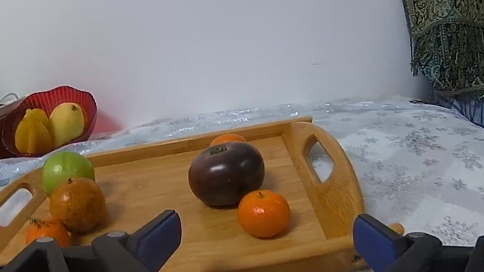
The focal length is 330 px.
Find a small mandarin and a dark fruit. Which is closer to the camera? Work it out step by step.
Small mandarin: at (264, 214), depth ≈ 22.3 cm
Dark fruit: at (226, 173), depth ≈ 26.1 cm
Comparison: 22.3 < 26.1
Answer: small mandarin
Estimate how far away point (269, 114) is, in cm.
58.1
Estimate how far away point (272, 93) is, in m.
0.734
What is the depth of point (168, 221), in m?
0.123
